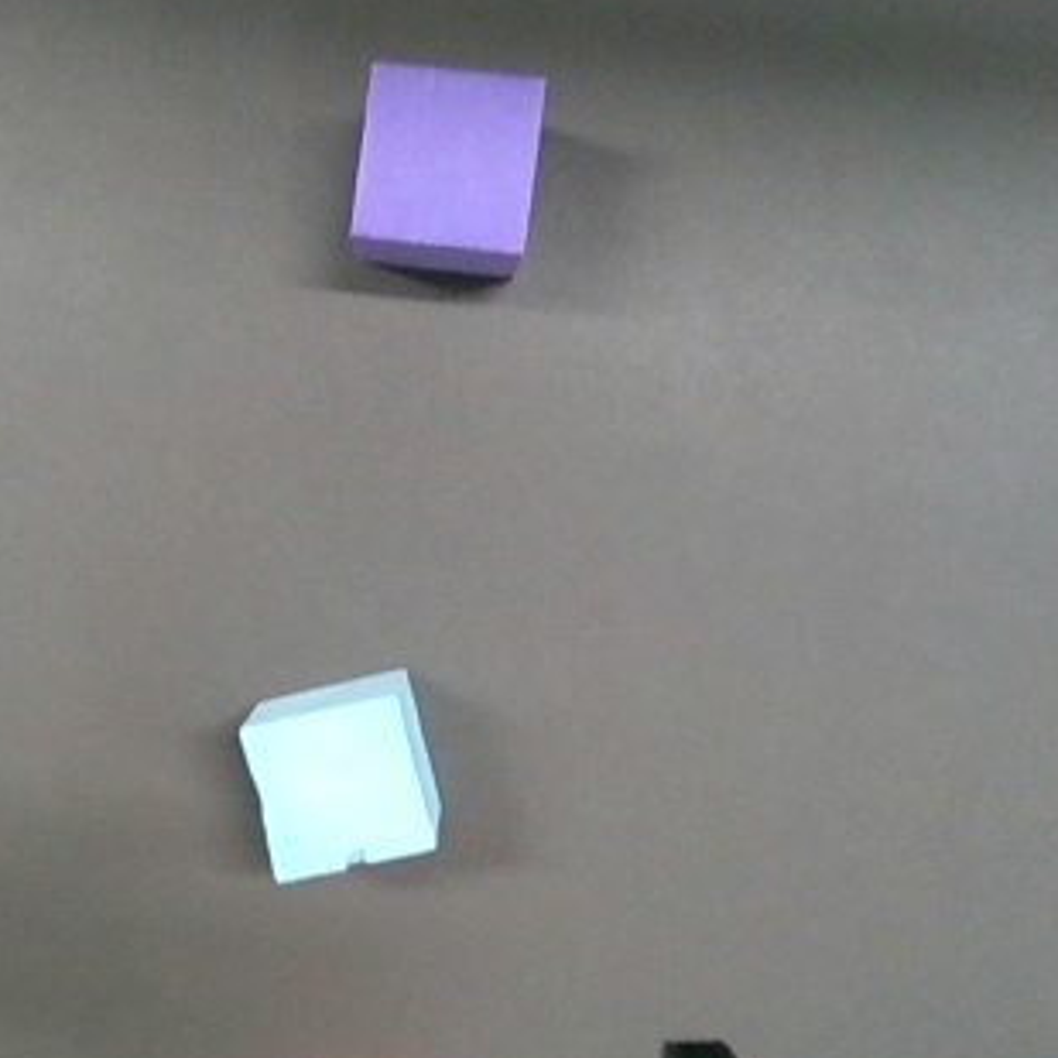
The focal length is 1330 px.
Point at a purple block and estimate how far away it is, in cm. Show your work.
Position in the image: (450, 135)
Edge pixels: (435, 268), (458, 71)
Apparent size = sqrt((458 - 435)**2 + (268 - 71)**2) = 198 px
Actual size ~ 6.7 cm
Depth = focal length * actual size / apparent size = 1330 * 6.7 / 198 = 45.0 cm
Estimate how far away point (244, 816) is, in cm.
54.7
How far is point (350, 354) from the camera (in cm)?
52.2
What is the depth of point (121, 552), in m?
0.538
